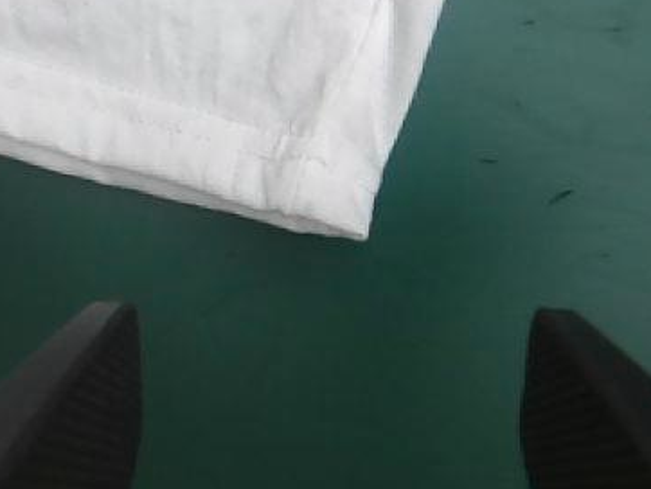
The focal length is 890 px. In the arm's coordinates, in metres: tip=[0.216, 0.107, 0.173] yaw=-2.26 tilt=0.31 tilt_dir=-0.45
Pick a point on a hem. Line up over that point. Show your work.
Hem: pixel (331, 218)
Spot straight below the gripper: (357, 248)
Gap right in the picture ≈ -0.005 m
Gap up in the picture ≈ 0.010 m
Picture right, in the arm's axes = (cos(yaw), sin(yaw)) = (cos(-2.26), sin(-2.26)) = (-0.636, -0.772)
Picture up, in the arm's axes = (-sin(yaw), cos(yaw)) = (0.772, -0.636)
Move = gap right * picture right + gap up * picture up = -0.005 * (-0.636, -0.772) + 0.010 * (0.772, -0.636) = (0.011, -0.003) m
New position = tip + move = (0.216, 0.107) + (0.011, -0.003) = (0.227, 0.104) m
Length of the move = sqrt(0.011^2 + (-0.003)^2) = 0.011 m
Lined up to begin with (within 0.02 m)? 0.011 < 0.02, so yes
